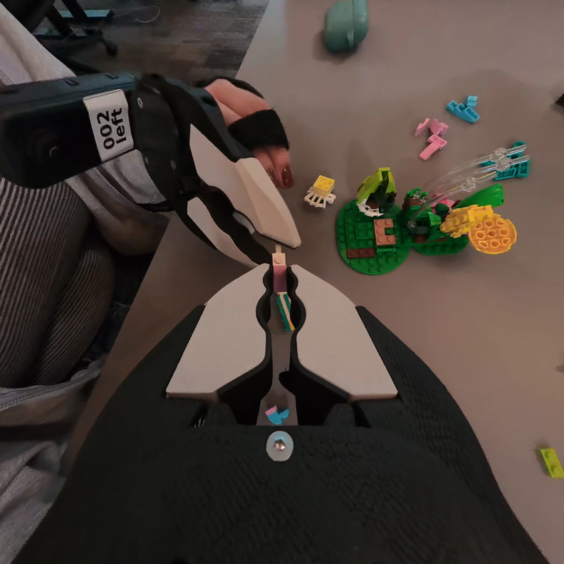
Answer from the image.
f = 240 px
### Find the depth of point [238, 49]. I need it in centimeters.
about 138.9 cm

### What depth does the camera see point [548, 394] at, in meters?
about 0.171 m

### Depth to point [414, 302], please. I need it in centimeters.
about 20.2 cm

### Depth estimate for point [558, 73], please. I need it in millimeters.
about 240 mm

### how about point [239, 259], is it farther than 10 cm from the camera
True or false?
true

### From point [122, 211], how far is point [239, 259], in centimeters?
about 23.3 cm

